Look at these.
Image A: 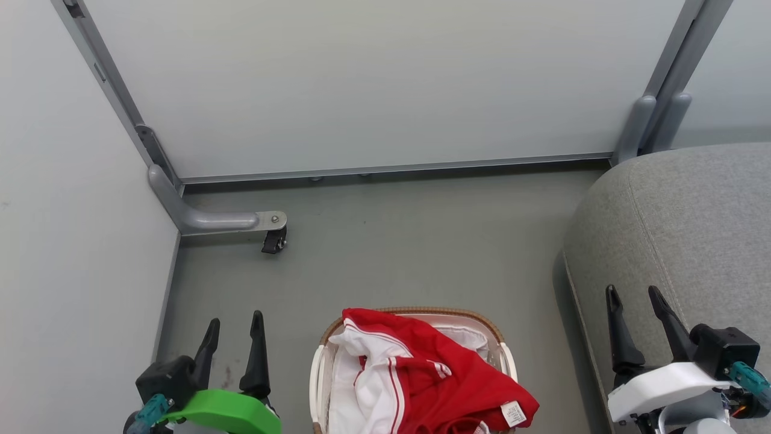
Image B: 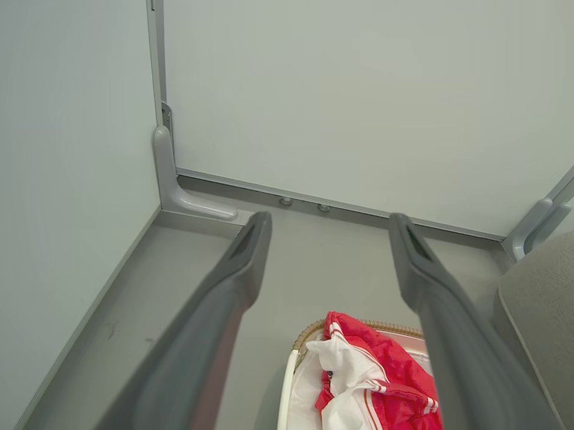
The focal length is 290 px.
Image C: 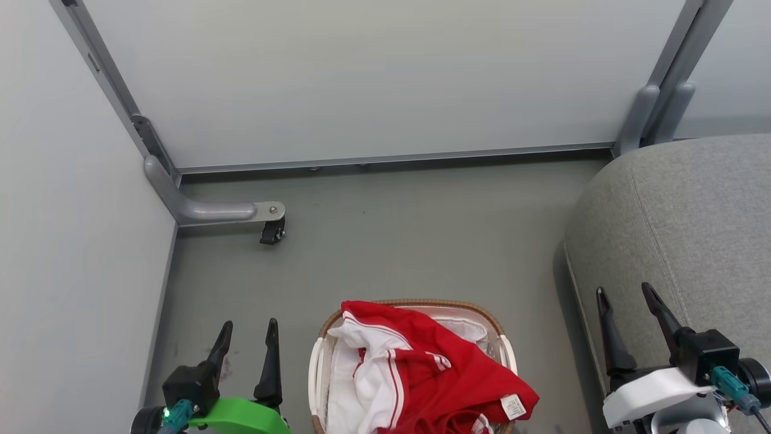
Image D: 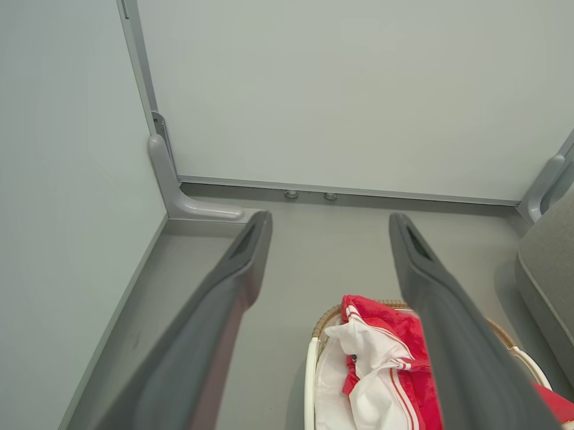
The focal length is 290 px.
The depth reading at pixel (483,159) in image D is 26.6 in.
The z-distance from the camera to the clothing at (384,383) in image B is 15.3 in.
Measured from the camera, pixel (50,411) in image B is 17.1 in away.
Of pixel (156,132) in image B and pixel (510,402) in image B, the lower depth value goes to pixel (510,402) in image B.
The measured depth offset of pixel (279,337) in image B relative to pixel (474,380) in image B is 20.2 in.
